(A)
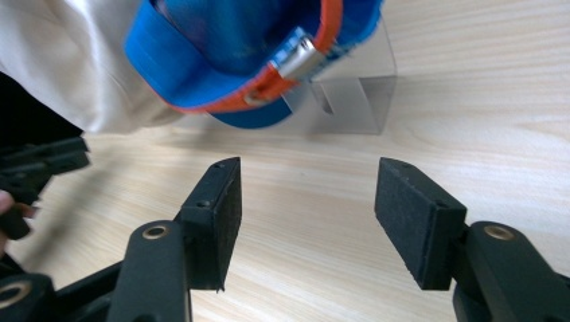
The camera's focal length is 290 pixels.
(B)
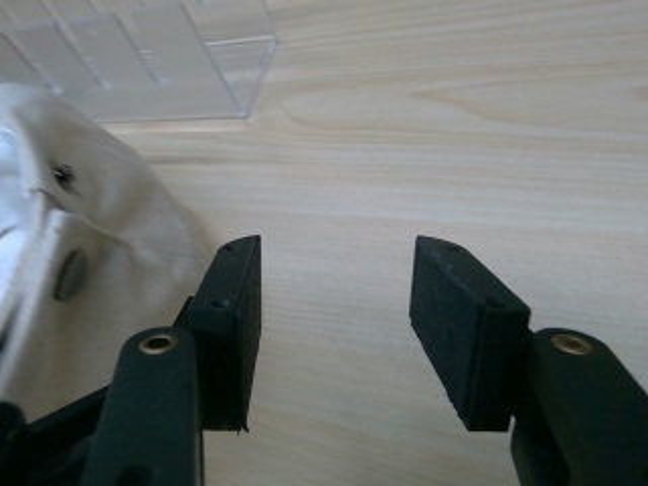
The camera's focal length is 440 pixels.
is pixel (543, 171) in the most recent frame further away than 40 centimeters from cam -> no
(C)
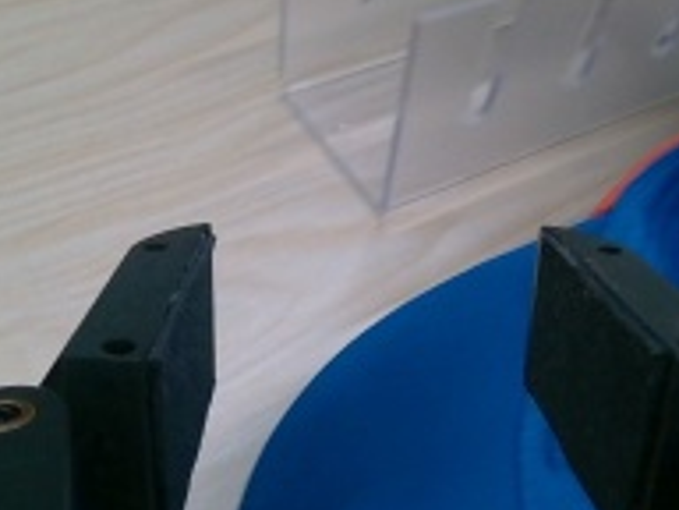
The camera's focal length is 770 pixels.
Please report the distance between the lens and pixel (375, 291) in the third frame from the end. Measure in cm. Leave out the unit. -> 18.3
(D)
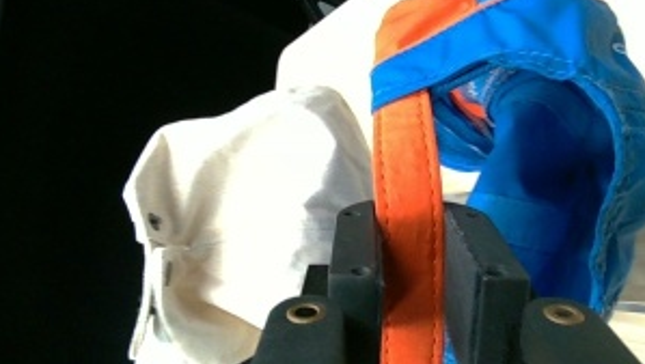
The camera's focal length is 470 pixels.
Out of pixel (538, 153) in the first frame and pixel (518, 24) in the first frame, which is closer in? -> pixel (538, 153) in the first frame
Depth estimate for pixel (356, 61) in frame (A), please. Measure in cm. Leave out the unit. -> 28.0
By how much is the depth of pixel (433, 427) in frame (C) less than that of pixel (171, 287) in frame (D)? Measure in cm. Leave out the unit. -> 7.7
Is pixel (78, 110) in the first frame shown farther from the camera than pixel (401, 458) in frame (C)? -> yes
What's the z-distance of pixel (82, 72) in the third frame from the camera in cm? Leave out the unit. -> 27.2
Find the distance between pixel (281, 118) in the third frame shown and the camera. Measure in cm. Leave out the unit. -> 26.4
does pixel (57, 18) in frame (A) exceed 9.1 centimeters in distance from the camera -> yes
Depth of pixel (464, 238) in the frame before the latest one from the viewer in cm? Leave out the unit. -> 23.6
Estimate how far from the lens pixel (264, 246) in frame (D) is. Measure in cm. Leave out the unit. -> 24.4
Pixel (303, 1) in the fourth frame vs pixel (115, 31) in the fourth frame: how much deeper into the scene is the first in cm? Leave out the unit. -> 38.9
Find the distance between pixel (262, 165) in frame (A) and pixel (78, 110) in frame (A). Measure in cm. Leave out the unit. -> 15.5
